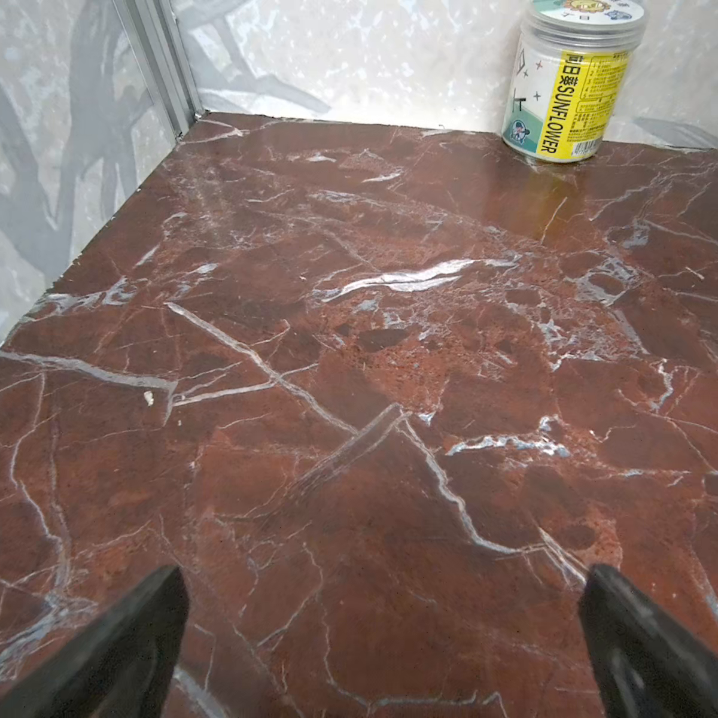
Give me the fingertip distance to the small can located at (578,43). I need it in inches.
My estimate: 12.9 in.
